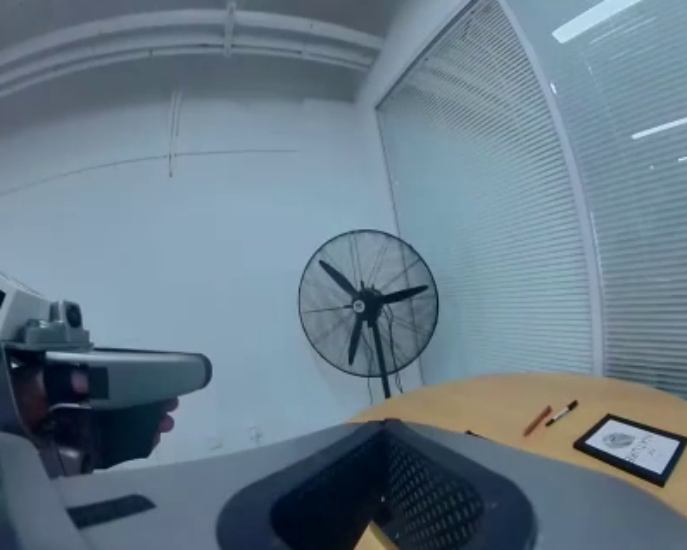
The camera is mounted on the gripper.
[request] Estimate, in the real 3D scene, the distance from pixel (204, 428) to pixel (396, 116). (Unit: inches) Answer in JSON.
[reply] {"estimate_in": 88.3}
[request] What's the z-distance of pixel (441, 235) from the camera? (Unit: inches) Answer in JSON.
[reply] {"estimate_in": 51.0}
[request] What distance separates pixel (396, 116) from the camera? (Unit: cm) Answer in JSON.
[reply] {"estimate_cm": 151.8}
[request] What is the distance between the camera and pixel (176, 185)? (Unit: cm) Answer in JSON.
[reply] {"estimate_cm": 148.1}
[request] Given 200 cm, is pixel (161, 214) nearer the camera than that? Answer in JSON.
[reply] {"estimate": true}
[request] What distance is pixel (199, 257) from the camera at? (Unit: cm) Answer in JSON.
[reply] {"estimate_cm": 147.9}
